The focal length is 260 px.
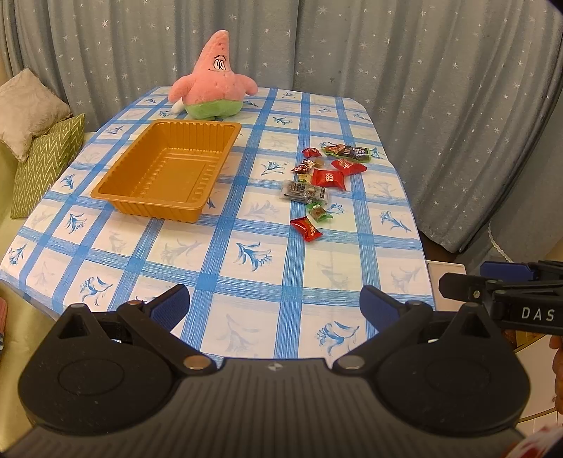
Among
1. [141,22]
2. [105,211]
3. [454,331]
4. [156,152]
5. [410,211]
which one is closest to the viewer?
[454,331]

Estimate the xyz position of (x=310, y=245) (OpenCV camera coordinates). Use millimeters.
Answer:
(55, 34, 398)

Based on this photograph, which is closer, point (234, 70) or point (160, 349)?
point (160, 349)

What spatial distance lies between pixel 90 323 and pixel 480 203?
1.520 m

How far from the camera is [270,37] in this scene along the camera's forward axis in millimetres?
710

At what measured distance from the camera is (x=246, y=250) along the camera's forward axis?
1.266ft

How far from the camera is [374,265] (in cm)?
37.9

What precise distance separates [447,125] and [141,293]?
3.797 feet

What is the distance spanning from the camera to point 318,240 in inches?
16.01

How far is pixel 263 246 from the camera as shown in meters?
0.393

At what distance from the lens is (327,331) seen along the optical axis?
0.306 meters

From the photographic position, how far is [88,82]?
0.890m

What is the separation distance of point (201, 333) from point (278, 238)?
18.4cm

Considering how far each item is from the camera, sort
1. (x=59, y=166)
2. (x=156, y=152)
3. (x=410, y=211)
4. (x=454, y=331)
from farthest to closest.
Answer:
(x=59, y=166) → (x=156, y=152) → (x=410, y=211) → (x=454, y=331)

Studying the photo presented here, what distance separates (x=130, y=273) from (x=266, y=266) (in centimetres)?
20.2

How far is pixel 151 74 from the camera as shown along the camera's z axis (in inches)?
34.02

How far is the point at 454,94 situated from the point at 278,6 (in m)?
0.733

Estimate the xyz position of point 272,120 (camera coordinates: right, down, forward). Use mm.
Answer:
(-5, -276, 670)

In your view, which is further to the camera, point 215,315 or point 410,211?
point 410,211

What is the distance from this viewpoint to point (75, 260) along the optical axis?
13.35 inches

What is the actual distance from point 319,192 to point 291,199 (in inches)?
2.07

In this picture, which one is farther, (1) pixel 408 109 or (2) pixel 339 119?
(1) pixel 408 109

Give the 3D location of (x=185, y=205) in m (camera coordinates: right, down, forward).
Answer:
(-0.123, -0.024, 0.350)
